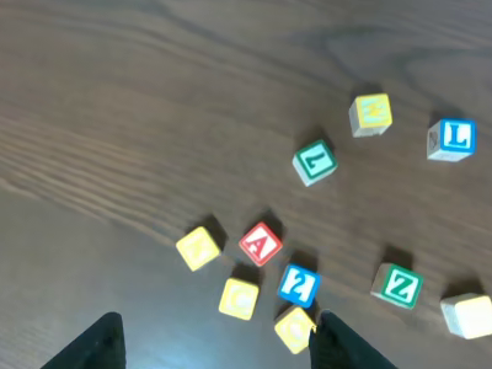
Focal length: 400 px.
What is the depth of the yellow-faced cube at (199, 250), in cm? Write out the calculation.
True size ≈ 3.1 cm
Edge pixels: (188, 233), (207, 262)
Size in pixels = √((207 − 188)² + (262 − 233)²) = 35 px
Depth = focal length × true size ÷ size in pixels = 400 × 3.1 ÷ 35 = 35.4 cm
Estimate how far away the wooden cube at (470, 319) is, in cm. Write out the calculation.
True size ≈ 3.5 cm
Edge pixels: (464, 294), (475, 337)
Size in pixels = √((475 − 464)² + (337 − 294)²) = 44 px
Depth = focal length × true size ÷ size in pixels = 400 × 3.5 ÷ 44 = 31.8 cm
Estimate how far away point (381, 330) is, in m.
0.368
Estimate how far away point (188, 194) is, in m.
0.407
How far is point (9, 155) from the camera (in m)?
0.434
